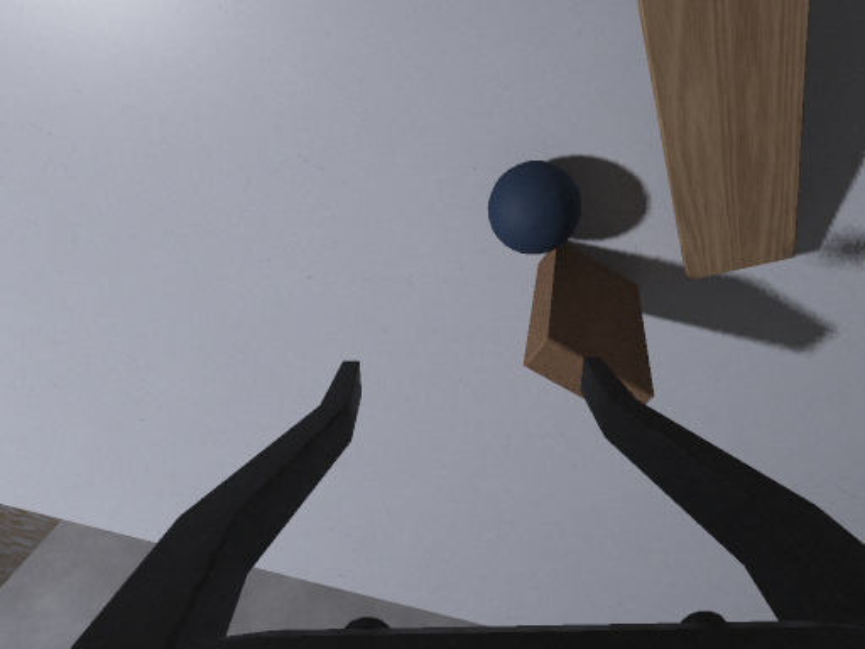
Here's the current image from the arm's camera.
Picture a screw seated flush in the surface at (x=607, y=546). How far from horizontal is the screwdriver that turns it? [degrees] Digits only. 90
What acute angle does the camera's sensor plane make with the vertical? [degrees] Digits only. 53
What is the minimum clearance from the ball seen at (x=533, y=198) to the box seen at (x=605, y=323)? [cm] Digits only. 0.5
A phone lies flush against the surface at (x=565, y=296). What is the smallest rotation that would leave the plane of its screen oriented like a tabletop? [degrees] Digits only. 90
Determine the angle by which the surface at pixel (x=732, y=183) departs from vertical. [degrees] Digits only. 68
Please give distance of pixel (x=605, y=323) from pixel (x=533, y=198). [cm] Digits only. 5.9
